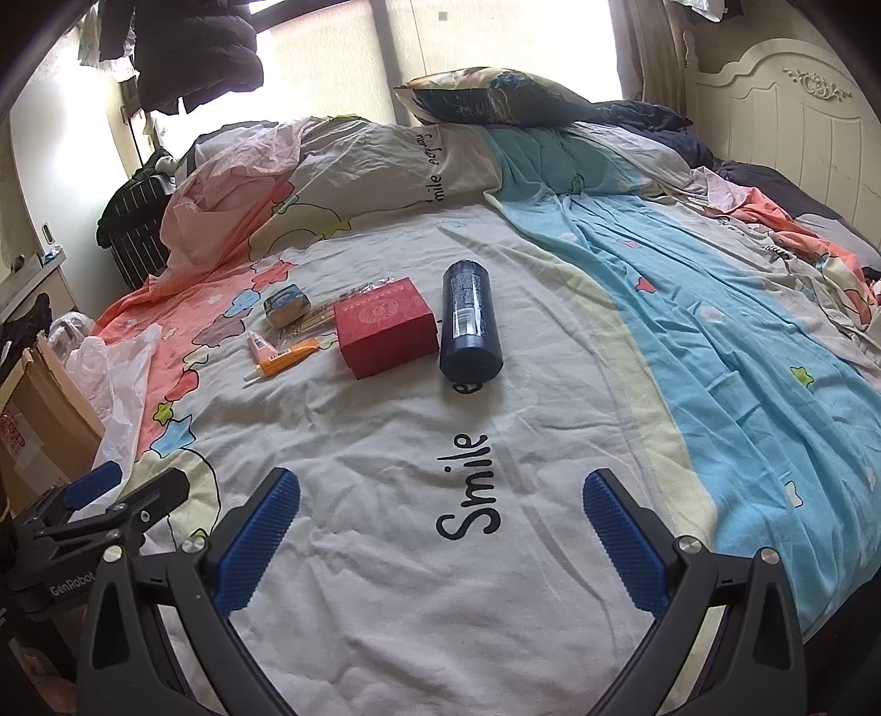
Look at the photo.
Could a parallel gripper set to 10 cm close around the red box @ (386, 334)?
Yes
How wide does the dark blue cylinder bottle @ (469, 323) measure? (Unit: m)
Approximately 0.040 m
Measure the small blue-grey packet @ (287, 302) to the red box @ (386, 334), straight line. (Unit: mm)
Approximately 148 mm
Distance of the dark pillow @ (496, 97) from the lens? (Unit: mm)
Approximately 482 mm
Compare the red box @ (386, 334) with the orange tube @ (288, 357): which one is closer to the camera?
The red box
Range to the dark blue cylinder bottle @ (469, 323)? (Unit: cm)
Approximately 23.3 cm
